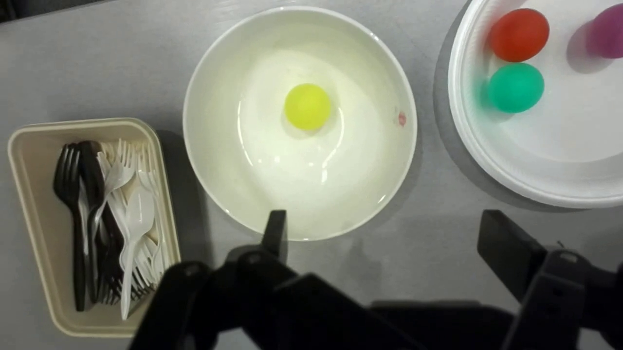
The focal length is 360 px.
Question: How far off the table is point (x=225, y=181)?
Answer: 0.058 metres

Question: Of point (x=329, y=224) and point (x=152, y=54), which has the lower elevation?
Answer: point (x=152, y=54)

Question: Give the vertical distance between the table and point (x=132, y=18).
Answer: 0.000 metres

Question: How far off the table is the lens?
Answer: 0.340 metres

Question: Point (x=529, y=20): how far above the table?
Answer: 0.044 metres

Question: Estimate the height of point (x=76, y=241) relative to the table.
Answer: 0.020 metres

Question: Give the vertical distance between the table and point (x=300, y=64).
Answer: 0.021 metres

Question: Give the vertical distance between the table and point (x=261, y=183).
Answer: 0.033 metres

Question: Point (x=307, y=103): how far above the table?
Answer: 0.045 metres

